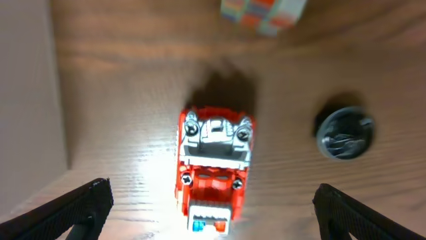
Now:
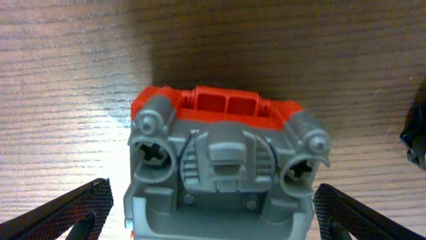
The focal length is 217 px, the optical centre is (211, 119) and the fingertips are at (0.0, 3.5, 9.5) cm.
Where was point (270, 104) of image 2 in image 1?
[234, 113]
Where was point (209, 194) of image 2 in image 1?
[211, 144]
